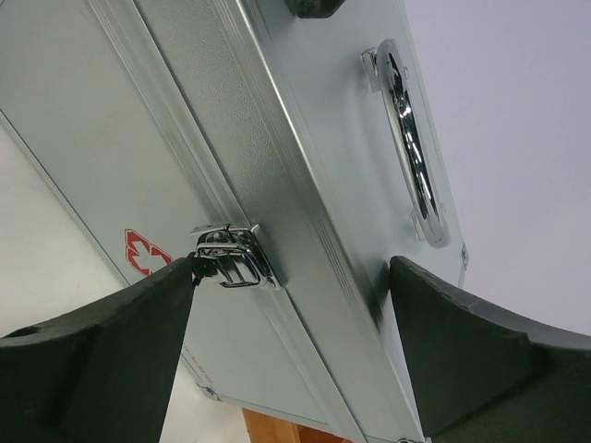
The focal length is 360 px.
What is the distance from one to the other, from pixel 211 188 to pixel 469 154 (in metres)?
0.504

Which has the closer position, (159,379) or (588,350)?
(588,350)

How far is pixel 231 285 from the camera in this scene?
0.449 feet

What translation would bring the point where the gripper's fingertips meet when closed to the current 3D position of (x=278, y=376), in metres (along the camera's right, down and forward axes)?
(-0.007, 0.060, 0.030)

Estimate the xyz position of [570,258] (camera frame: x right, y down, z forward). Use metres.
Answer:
(0.366, 0.048, 0.474)

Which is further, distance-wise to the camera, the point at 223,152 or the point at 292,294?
the point at 292,294

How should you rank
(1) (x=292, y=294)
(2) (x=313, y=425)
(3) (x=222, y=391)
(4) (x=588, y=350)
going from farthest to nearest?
(3) (x=222, y=391) → (2) (x=313, y=425) → (1) (x=292, y=294) → (4) (x=588, y=350)

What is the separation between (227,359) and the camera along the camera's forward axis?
0.651 feet

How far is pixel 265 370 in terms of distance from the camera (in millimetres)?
184

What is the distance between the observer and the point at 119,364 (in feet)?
0.277

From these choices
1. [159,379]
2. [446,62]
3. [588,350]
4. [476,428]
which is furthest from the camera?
[446,62]

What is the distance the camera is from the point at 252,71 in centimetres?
9.3

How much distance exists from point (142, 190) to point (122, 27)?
0.196 feet

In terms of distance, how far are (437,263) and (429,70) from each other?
44.5 cm

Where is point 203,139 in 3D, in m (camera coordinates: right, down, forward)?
(-0.029, -0.026, 0.113)

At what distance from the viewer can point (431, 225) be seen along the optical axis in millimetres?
153

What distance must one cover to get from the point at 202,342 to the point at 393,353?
0.372 ft

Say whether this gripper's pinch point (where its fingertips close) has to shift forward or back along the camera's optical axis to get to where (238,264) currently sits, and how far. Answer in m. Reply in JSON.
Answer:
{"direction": "back", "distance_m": 0.022}

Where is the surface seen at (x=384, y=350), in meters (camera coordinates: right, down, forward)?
(0.032, 0.046, 0.131)

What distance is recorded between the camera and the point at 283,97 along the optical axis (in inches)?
3.76

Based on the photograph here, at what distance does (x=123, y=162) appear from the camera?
5.50 inches

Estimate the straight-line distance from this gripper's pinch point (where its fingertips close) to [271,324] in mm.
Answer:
29

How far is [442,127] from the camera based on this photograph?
54.5 cm

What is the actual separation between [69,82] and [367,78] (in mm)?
112

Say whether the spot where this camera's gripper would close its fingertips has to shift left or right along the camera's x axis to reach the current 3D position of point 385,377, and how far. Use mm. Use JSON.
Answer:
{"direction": "right", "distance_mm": 37}

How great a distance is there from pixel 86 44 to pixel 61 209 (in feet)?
0.365
